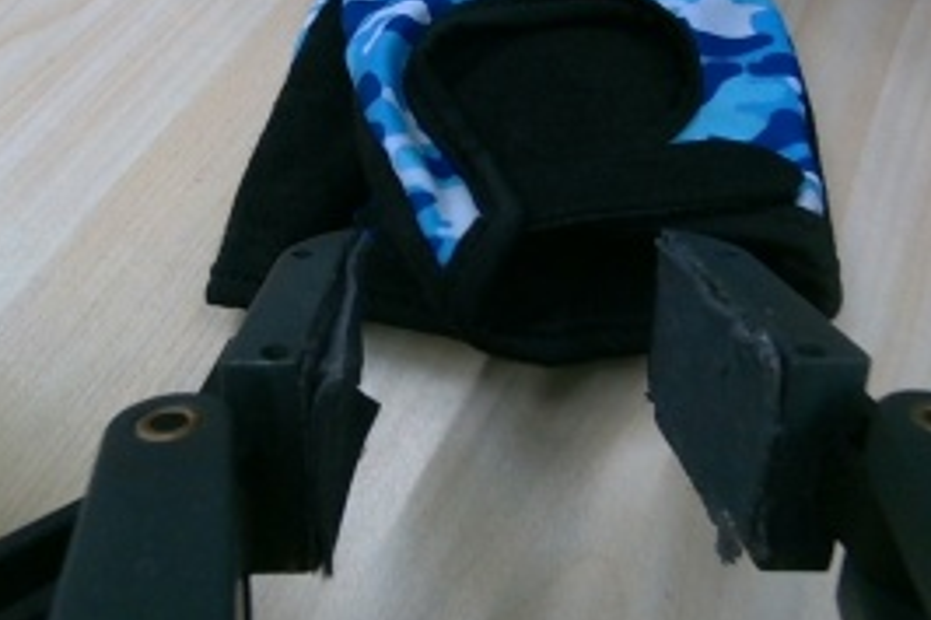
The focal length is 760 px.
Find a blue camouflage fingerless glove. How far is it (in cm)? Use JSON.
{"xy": [544, 103], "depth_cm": 11.9}
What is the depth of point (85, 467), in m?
0.137
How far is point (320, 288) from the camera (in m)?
0.084
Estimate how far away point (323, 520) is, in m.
0.076
